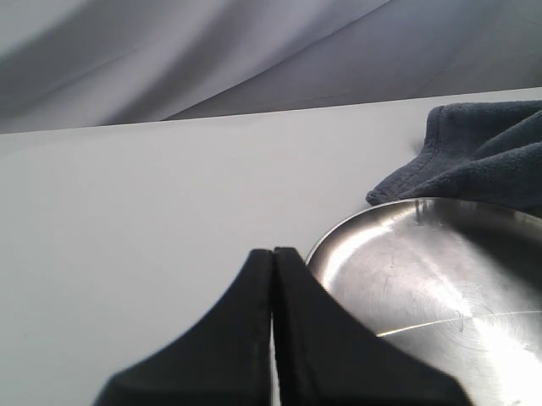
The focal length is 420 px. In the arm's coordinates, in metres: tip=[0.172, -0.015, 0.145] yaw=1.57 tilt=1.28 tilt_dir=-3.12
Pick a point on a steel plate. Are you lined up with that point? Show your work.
Steel plate: pixel (440, 288)
Spot straight below the gripper: below the picture
Error right in the picture ~ 0.120 m
Error up in the picture ~ 0.134 m
Picture right, in the arm's axes = (cos(yaw), sin(yaw)) = (cos(1.57), sin(1.57)) = (0.001, 1.000)
Picture up, in the arm's axes = (-sin(yaw), cos(yaw)) = (-1.000, 0.001)
Move = error right * picture right + error up * picture up = 0.120 * (0.001, 1.000) + 0.134 * (-1.000, 0.001) = (-0.134, 0.120) m
Target = tip + move = (0.172, -0.015) + (-0.134, 0.120) = (0.038, 0.105) m
Length of the move = sqrt((-0.134)**2 + 0.120**2) = 0.180 m
Lined up (within 0.02 m)? 0.180 >= 0.02, so no
